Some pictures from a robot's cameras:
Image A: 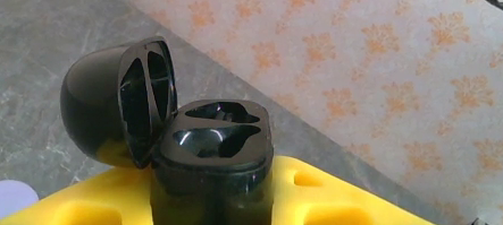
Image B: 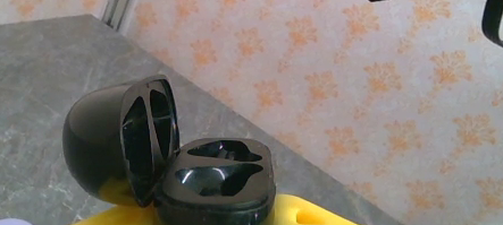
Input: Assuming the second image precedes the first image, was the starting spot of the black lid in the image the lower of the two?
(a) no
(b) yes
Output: (b) yes
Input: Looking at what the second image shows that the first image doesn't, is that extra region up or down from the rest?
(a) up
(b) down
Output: (a) up
